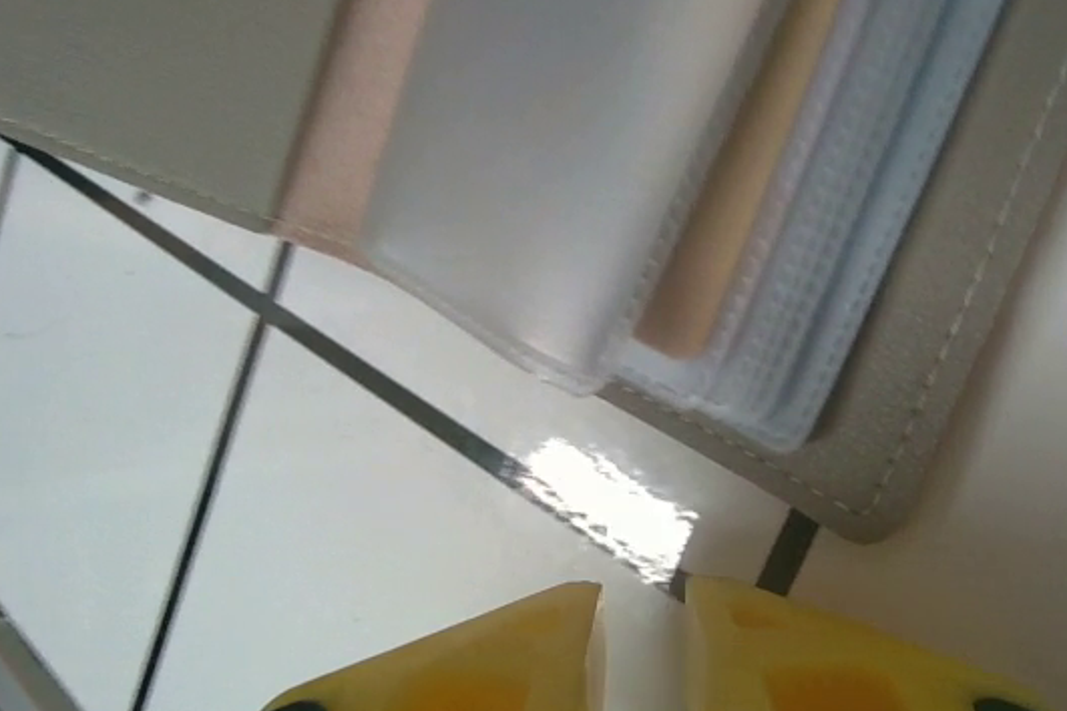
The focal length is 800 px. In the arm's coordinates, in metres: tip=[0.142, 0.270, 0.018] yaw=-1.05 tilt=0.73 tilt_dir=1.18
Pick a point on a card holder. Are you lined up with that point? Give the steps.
Card holder: pixel (1031, 199)
Going straight down, the gripper lands at: (678, 603)
Gap right in the image ≈ 0.044 m
Gap up in the image ≈ 0.046 m
Image right, in the arm's axes = (cos(yaw), sin(yaw)) = (cos(-1.05), sin(-1.05)) = (0.498, -0.867)
Image up, in the arm's axes = (-sin(yaw), cos(yaw)) = (0.867, 0.498)
Move = gap right · image right + gap up · image up = 0.044 · (0.498, -0.867) + 0.046 · (0.867, 0.498) = (0.062, -0.015) m
Target = tip + move = (0.142, 0.270) + (0.062, -0.015) = (0.204, 0.255) m
Distance to move = √(0.062² + (-0.015)²) = 0.064 m
Lined up (within 0.02 m)? 0.064 ≥ 0.02, so no
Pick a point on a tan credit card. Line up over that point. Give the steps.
Tan credit card: pixel (724, 219)
Going straight down, the gripper lands at: (678, 603)
Gap right in the image ≈ 0.014 m
Gap up in the image ≈ 0.045 m
Image right, in the arm's axes = (cos(yaw), sin(yaw)) = (cos(-1.05), sin(-1.05)) = (0.498, -0.867)
Image up, in the arm's axes = (-sin(yaw), cos(yaw)) = (0.867, 0.498)
Move = gap right · image right + gap up · image up = 0.014 · (0.498, -0.867) + 0.045 · (0.867, 0.498) = (0.046, 0.010) m
Target = tip + move = (0.142, 0.270) + (0.046, 0.010) = (0.188, 0.280) m
Distance to move = √(0.046² + 0.010²) = 0.047 m
Lined up already (within 0.02 m)? 0.047 ≥ 0.02, so no
